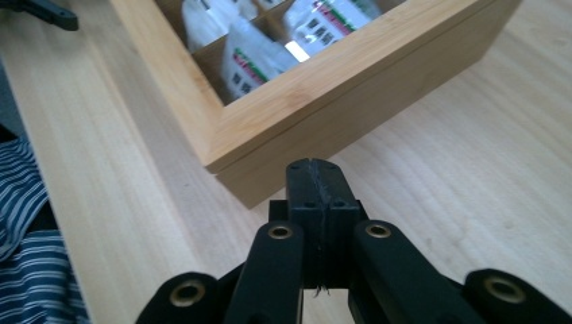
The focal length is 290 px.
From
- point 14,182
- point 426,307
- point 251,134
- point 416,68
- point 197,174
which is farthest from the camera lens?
point 14,182

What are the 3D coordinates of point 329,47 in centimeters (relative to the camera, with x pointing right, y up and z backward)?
(2.3, 6.0, -15.5)

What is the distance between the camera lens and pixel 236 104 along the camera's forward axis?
147 mm

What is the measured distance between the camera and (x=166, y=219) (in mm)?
223

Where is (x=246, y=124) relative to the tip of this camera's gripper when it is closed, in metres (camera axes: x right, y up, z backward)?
(-0.028, 0.024, -0.030)

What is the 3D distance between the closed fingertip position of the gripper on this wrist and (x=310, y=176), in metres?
0.01

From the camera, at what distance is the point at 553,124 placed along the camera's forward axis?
0.703 feet

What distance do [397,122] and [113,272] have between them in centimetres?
24.1

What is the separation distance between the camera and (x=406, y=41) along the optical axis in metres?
0.15

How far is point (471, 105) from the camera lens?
0.23 m

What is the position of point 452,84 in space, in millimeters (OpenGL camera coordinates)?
(136, 63, -237)

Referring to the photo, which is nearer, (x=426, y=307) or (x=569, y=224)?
(x=426, y=307)

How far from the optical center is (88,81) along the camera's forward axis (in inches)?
11.30

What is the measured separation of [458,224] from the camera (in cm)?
19.7

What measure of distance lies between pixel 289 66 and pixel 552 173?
0.642 feet

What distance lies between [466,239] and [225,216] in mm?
166

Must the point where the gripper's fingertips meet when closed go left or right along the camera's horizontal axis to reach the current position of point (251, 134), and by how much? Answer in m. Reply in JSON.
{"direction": "left", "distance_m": 0.025}

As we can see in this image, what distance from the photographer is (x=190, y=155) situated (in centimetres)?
24.1

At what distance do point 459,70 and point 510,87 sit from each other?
41mm

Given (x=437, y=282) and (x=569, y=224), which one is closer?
(x=437, y=282)

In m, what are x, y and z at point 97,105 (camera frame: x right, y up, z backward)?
(-0.176, 0.052, -0.274)

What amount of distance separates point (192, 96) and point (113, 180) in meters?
0.14

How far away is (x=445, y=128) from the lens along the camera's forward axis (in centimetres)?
22.3

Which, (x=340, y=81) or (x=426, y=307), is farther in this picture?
(x=340, y=81)

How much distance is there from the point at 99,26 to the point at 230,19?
20.9 cm

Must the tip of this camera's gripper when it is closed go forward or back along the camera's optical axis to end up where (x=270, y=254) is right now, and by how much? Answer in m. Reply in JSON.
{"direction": "back", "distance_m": 0.050}

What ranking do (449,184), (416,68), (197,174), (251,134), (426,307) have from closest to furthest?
(426,307) → (251,134) → (416,68) → (449,184) → (197,174)
